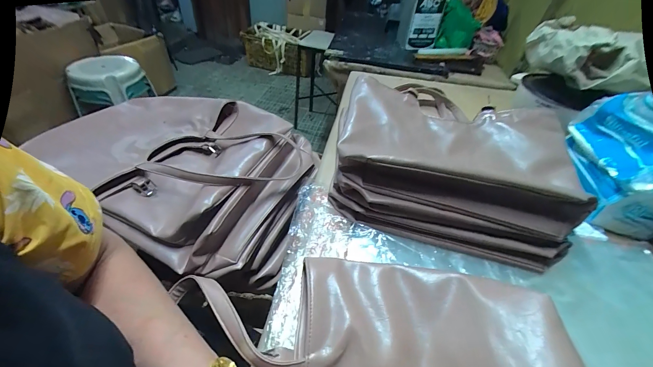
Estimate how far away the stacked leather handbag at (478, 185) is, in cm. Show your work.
Opposite edges: (337, 137), (596, 204)
Actual size: about 47.3 cm
Size in the image = sqrt((596 - 337)^2 + (204 - 137)^2) = 268 px
Focal length: about 270 px
Distance = focal length * actual size / size in the image = 270 * 47.3 / 268 = 47.7 cm
